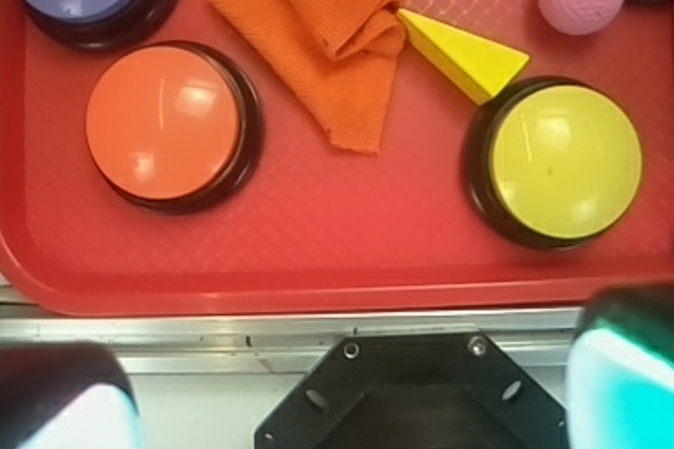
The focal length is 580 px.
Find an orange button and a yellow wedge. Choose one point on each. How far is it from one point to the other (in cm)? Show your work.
Orange button: at (167, 118), depth ≈ 26.8 cm
Yellow wedge: at (462, 57), depth ≈ 27.5 cm
Offset in the image plane ≈ 14.1 cm
Depth offset = 27.5 - 26.8 = 0.7 cm
Straight-line distance = sqrt(offset in the image plane^2 + depth offset^2) = sqrt(14.1^2 + 0.7^2) = 14.1 cm
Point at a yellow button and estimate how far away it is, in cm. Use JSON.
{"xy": [559, 155], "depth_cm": 27.1}
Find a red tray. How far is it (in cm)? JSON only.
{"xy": [358, 277], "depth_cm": 29.6}
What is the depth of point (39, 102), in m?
0.301
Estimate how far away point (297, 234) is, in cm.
29.9
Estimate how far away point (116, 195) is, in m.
0.300
